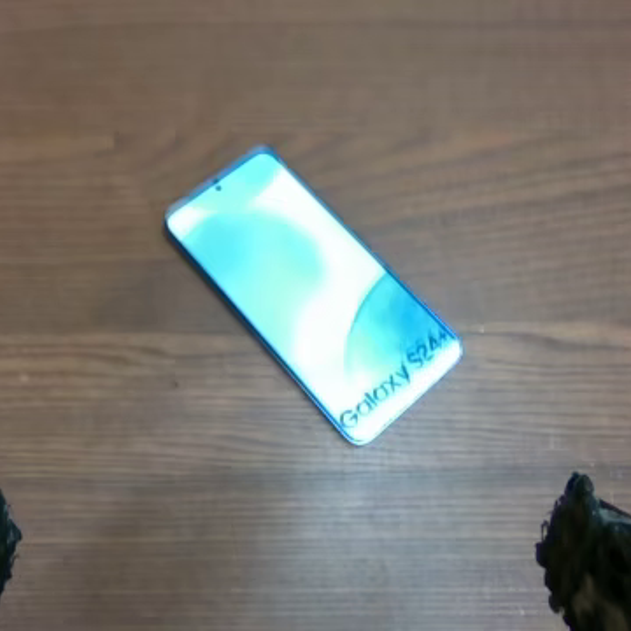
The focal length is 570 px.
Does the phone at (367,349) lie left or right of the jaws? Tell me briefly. Looks like right.
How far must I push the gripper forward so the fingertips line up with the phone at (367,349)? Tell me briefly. Around 17.3 centimetres forward.
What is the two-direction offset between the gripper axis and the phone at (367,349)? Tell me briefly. Move the gripper 3.9 centimetres right and 6.5 centimetres down.
